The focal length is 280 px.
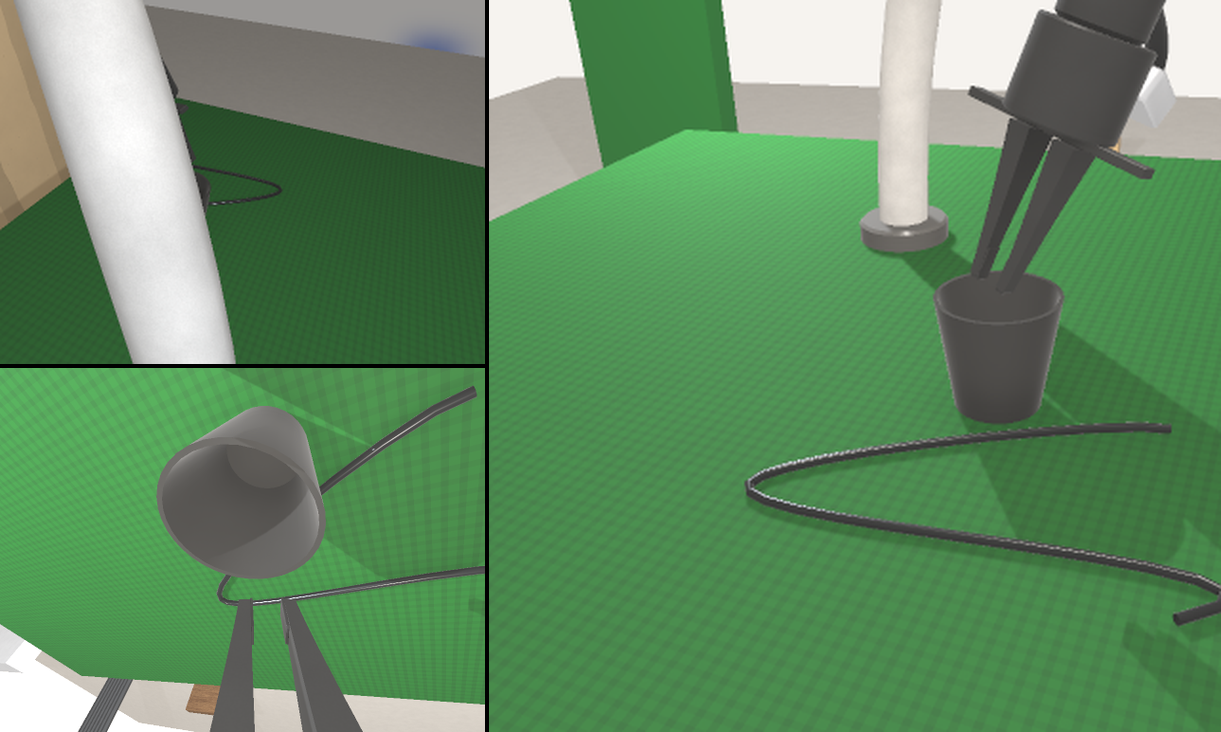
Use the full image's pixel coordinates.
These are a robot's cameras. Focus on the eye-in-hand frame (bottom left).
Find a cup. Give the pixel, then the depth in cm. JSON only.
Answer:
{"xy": [245, 496], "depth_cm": 20.9}

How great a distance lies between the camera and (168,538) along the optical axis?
0.944 feet

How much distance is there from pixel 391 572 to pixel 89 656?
0.622m

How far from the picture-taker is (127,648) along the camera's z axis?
525 mm

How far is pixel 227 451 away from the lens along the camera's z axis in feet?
0.662

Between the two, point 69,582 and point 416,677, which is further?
point 69,582

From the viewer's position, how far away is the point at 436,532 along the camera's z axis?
212mm

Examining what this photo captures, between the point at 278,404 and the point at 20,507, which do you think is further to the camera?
the point at 20,507

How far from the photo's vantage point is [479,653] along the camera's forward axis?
298mm

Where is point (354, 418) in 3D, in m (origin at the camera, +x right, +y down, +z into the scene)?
(0.068, -0.081, 0.172)

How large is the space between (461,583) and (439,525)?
0.071 m

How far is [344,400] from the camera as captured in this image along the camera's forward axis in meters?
0.167

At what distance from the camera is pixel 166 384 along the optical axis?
184 millimetres

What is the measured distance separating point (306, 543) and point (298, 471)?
4.7 centimetres

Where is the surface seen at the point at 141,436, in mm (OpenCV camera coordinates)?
(-77, -87, 214)

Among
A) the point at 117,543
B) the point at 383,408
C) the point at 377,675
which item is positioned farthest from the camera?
the point at 377,675

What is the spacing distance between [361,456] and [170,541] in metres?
0.193

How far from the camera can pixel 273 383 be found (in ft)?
0.556
